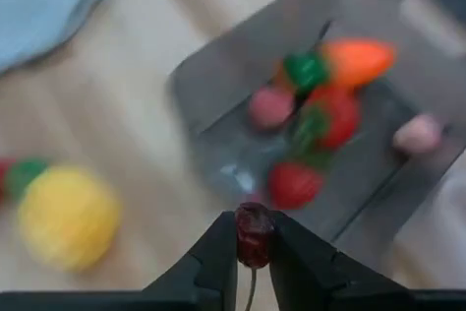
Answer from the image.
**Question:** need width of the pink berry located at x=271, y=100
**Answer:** 0.030 metres

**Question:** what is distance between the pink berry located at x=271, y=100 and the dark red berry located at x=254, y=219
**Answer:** 0.145 metres

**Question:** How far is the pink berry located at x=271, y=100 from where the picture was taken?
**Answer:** 0.225 metres

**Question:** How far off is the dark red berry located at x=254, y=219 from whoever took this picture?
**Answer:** 0.096 metres

